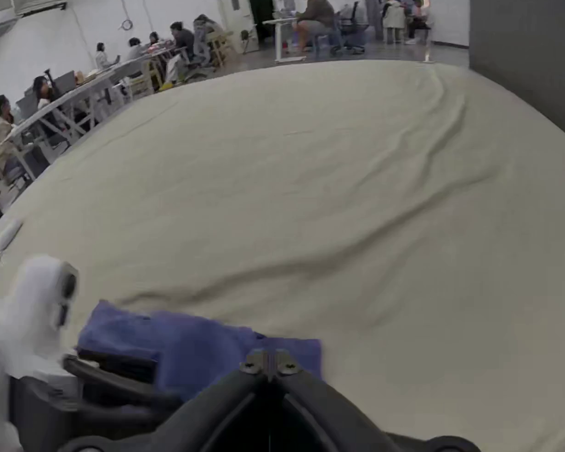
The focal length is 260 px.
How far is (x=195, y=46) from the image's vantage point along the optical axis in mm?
3654

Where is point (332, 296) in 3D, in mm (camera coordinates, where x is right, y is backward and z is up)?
(50, -249, -69)

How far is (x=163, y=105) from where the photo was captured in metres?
0.976

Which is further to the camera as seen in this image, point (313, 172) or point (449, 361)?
point (313, 172)

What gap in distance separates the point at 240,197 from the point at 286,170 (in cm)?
9.1

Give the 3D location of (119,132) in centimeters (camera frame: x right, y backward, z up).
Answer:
(-63.0, -85.0, 37.6)

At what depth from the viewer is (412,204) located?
0.321 m

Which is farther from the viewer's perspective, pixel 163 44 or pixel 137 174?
pixel 163 44

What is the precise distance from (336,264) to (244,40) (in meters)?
6.973

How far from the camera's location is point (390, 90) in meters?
0.672

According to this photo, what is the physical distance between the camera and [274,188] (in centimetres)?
39.2

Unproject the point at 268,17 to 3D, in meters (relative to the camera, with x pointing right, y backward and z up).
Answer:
(-0.258, -5.172, 5.207)

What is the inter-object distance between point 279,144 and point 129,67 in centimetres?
250.2

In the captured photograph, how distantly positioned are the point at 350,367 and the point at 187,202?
1.112ft

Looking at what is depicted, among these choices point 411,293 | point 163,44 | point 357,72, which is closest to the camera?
point 411,293

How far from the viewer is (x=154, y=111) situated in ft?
3.054

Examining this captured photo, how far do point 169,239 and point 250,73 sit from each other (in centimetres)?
108.5

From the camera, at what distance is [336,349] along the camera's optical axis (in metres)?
0.211

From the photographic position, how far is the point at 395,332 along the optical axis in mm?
212

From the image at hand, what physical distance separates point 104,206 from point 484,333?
0.640m

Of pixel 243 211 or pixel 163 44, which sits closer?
pixel 243 211

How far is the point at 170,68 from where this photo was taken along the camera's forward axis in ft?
12.647

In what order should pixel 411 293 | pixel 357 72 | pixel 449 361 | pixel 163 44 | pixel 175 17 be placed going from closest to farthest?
1. pixel 449 361
2. pixel 411 293
3. pixel 357 72
4. pixel 163 44
5. pixel 175 17
